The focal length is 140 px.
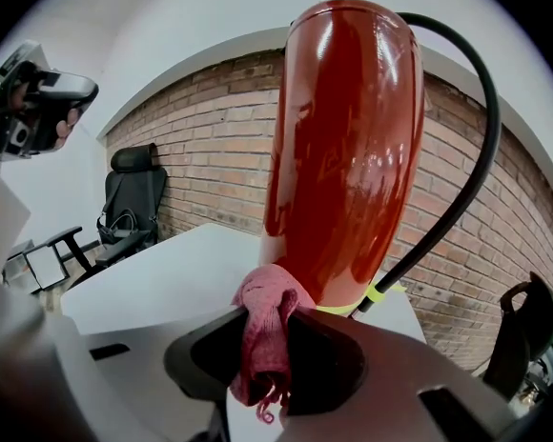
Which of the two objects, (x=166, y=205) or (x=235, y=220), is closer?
(x=235, y=220)

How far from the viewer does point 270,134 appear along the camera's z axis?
0.459m

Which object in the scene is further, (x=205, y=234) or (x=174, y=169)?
(x=174, y=169)

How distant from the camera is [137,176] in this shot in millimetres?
646

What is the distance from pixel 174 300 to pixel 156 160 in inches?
33.87

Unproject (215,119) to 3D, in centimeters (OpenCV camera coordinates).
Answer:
(-24.0, -42.2, 50.6)

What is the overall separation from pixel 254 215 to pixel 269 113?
37.2 cm

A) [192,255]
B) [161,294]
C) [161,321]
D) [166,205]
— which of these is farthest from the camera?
[166,205]

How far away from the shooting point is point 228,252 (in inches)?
17.33

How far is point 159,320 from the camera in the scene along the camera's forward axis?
0.608ft

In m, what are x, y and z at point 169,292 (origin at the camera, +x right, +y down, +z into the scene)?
(-0.237, 0.156, 0.249)

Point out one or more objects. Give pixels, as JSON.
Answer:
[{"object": "cloth", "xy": [265, 335]}, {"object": "glossy fire extinguisher", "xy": [346, 146]}]

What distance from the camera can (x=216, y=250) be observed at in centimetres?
44.2

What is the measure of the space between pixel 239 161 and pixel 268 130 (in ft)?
0.505

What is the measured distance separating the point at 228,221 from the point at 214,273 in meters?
0.301

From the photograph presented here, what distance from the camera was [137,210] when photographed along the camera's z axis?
0.637 meters

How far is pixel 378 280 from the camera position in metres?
0.407

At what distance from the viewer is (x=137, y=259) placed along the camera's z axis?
30.8 cm
